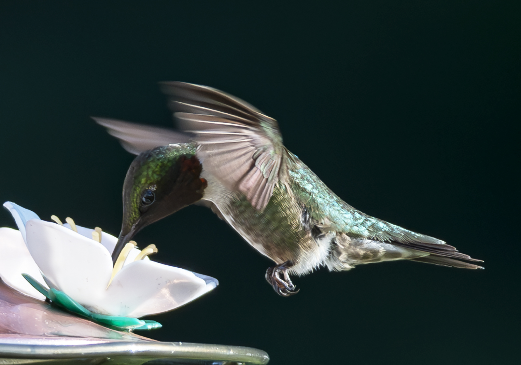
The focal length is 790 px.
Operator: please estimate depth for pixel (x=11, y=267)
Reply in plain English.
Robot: Roughly 6.3in.
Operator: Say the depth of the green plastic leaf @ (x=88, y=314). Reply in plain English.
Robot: Maybe 5.9in.
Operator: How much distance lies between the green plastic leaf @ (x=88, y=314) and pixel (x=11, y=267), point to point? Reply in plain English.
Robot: It's about 0.8in.
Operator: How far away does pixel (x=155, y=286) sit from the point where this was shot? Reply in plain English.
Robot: Estimated at 5.8in.
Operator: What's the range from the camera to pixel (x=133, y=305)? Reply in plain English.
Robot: Pixel (x=133, y=305) sits about 6.0in away.
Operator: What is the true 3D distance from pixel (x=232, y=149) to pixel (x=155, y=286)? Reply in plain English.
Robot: It's about 1.2in.
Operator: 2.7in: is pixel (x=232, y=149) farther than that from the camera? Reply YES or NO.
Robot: YES
